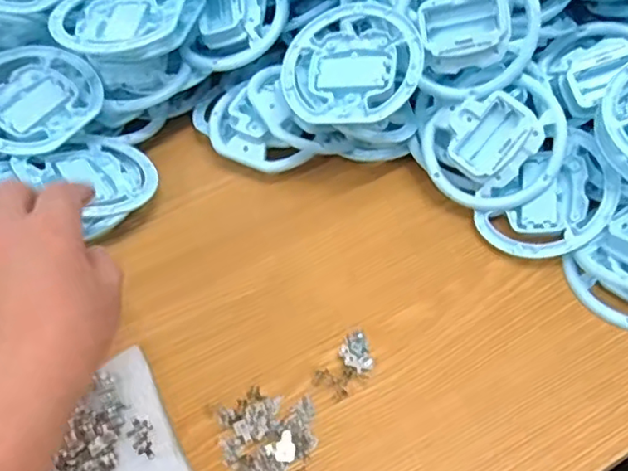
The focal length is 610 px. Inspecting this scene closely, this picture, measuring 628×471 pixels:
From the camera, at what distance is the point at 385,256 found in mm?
459

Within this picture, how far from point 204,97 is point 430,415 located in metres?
0.362

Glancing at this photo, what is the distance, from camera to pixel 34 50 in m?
0.524

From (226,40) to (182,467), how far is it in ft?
1.125

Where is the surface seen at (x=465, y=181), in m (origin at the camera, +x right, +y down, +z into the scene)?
(0.117, -0.042, 0.468)

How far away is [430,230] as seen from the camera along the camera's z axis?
476 mm

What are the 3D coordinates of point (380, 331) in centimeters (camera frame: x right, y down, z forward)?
(4.6, 6.6, 41.8)

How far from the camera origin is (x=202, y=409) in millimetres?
394

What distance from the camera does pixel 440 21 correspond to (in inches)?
17.45

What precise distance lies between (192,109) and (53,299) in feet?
1.030

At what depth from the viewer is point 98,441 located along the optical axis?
379 millimetres

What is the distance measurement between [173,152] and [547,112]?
32.1cm

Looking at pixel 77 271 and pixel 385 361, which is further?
pixel 385 361

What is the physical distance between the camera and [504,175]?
45.3cm

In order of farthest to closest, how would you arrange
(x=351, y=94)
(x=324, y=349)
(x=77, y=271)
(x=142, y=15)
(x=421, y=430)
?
(x=142, y=15), (x=351, y=94), (x=324, y=349), (x=421, y=430), (x=77, y=271)

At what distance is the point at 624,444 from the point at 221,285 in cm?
29.0

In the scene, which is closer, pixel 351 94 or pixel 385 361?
pixel 385 361

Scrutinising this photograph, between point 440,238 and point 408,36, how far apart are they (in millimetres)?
152

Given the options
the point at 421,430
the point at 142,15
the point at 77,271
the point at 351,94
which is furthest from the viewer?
the point at 142,15

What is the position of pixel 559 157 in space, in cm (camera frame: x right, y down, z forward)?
(18.5, -5.8, 45.7)

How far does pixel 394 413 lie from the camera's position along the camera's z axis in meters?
0.381

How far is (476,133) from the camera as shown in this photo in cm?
45.6

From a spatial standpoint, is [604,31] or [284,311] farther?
[604,31]
